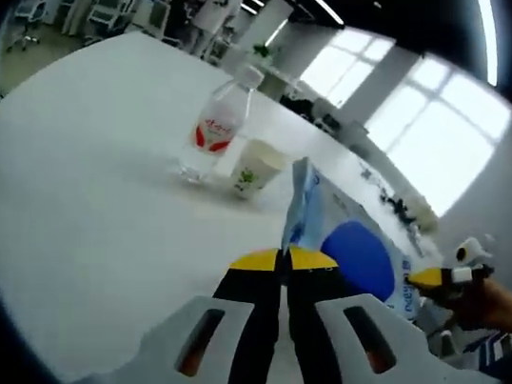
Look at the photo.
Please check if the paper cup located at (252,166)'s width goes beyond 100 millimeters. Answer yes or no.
no
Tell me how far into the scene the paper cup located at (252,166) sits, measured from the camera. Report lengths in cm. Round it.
29 centimeters
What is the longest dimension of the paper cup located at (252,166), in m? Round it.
0.10 meters
